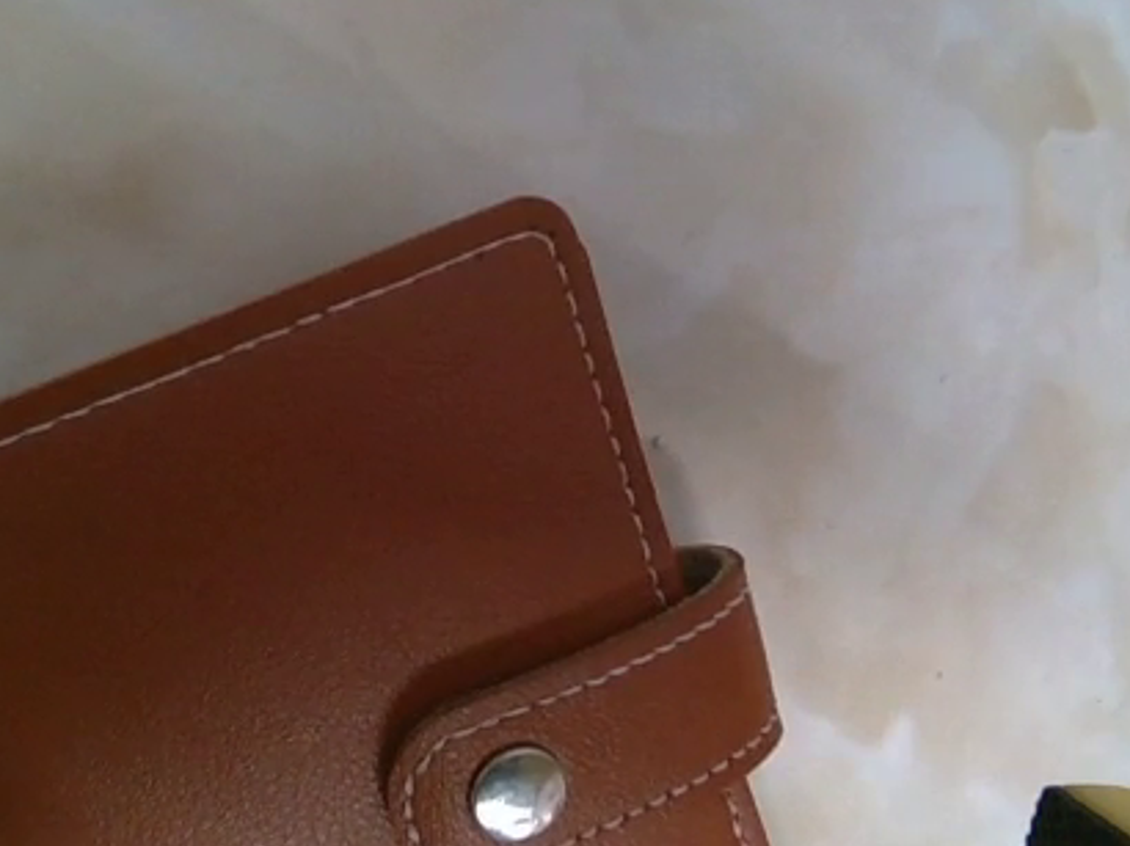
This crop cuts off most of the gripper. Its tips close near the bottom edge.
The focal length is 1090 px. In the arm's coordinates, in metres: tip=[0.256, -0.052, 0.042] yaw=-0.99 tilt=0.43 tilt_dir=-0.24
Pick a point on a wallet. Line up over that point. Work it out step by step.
Wallet: at (310, 659)
Where the gripper would land: (461, 783)
Error right in the image ≈ -0.013 m
Error up in the image ≈ 0.012 m
Image right, in the arm's axes = (cos(yaw), sin(yaw)) = (cos(-0.99), sin(-0.99)) = (0.549, -0.836)
Image up, in the arm's axes = (-sin(yaw), cos(yaw)) = (0.836, 0.549)
Move = error right · image right + error up · image up = -0.013 · (0.549, -0.836) + 0.012 · (0.836, 0.549) = (0.003, 0.017) m
New position = tip + move = (0.256, -0.052) + (0.003, 0.017) = (0.259, -0.035) m
Length of the move = √(0.003² + 0.017²) = 0.017 m
Lined up before the move (within 0.02 m)? 0.017 < 0.02, so yes
